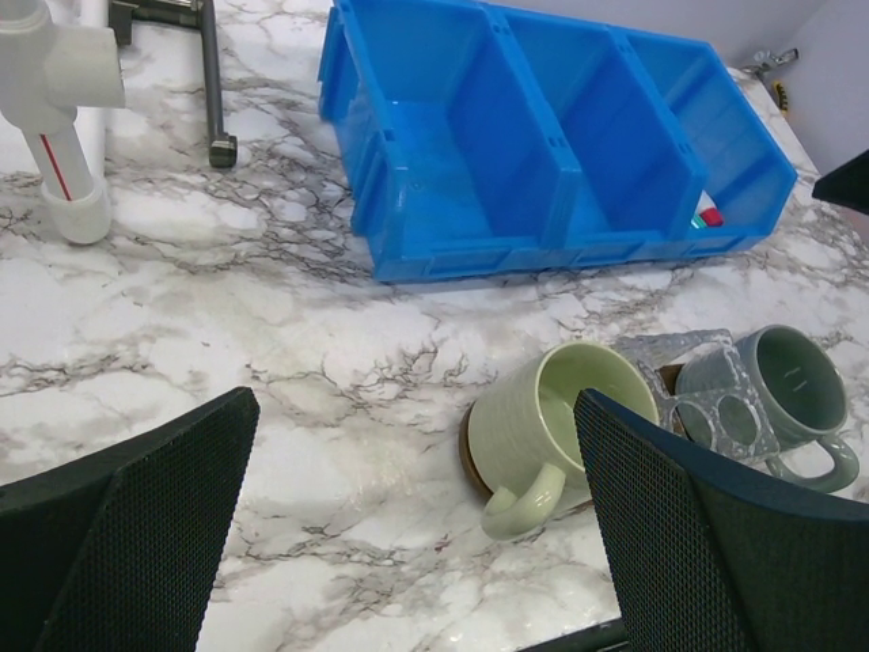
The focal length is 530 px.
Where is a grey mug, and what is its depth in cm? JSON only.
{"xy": [794, 379], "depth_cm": 44.1}
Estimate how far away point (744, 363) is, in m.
0.398
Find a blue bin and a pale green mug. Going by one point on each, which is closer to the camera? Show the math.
Blue bin: pixel (513, 141), depth ~ 46.8 cm
Pale green mug: pixel (523, 442), depth ~ 32.0 cm
Depths: 32.0 < 46.8
Closer to the camera: pale green mug
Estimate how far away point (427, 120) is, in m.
0.556
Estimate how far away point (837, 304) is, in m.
0.674
